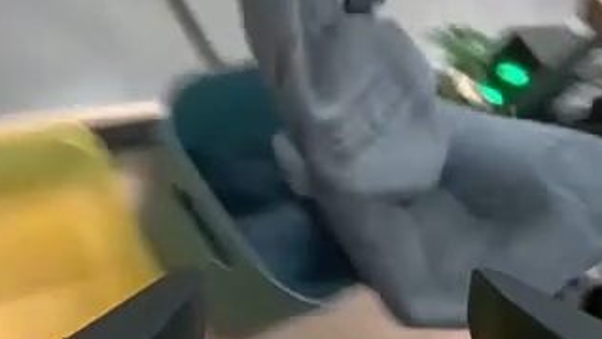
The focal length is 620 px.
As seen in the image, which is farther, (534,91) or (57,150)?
(534,91)

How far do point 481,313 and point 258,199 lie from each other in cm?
42.0

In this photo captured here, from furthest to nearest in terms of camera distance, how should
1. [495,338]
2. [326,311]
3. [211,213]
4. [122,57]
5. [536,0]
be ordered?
[536,0] > [122,57] > [326,311] > [211,213] > [495,338]

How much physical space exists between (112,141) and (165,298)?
43.1cm

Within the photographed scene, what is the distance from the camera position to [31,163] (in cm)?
42.2

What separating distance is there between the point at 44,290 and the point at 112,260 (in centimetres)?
4.9

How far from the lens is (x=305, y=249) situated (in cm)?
46.9

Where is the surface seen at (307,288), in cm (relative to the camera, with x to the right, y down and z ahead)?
(0.5, 8.7, 44.7)

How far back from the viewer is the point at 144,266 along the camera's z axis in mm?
419

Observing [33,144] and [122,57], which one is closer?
[33,144]

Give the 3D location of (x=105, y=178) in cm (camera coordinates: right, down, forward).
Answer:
(-14.0, 0.7, 43.7)

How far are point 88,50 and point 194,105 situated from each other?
1.367m

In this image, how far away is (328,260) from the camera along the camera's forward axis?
475mm

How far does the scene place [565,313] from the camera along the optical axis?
0.287 ft

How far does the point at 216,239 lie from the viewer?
1.293ft

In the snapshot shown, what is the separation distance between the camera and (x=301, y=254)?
0.464 meters

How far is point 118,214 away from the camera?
43.1 centimetres
